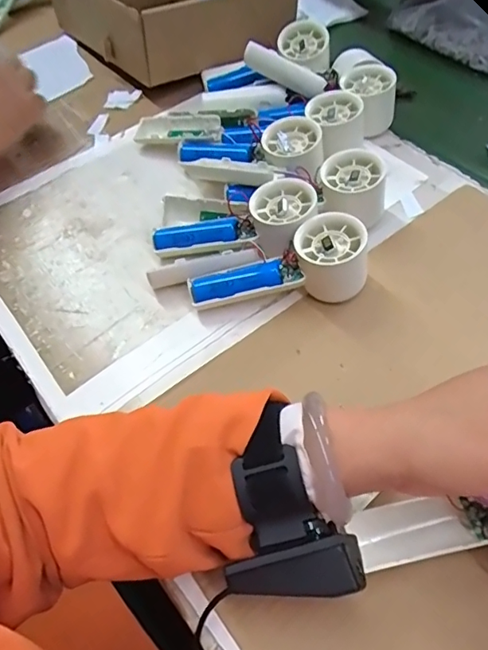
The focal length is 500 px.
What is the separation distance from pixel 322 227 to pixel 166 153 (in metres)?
0.222

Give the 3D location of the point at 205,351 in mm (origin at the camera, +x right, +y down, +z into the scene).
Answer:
(-31, 21, 413)

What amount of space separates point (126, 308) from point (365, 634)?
0.298 m

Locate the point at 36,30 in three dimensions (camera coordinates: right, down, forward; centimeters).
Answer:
(-30.5, -43.4, 74.9)

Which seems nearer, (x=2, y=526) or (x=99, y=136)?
(x=2, y=526)

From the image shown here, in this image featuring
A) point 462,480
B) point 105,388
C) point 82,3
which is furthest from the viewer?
point 82,3

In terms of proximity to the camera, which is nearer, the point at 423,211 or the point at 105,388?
the point at 105,388

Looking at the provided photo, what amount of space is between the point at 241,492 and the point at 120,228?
1.061ft

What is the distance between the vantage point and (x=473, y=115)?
0.575 meters

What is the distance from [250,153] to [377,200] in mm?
140

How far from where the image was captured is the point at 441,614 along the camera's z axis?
0.972ft

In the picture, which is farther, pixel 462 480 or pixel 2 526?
pixel 2 526

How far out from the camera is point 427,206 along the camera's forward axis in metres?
0.489

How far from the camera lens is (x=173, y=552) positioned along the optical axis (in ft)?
0.877

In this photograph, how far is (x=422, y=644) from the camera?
288 millimetres

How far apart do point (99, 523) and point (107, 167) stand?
1.313 feet

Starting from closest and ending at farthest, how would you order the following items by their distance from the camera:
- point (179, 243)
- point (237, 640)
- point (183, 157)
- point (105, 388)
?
point (237, 640), point (105, 388), point (179, 243), point (183, 157)

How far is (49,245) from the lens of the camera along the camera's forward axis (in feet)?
1.608

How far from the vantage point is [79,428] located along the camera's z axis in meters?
0.297

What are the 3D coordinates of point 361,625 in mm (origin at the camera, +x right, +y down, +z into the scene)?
(68, 174, 293)

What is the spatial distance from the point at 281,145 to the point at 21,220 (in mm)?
267

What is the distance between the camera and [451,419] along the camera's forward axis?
0.769 ft

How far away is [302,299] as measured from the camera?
1.423ft
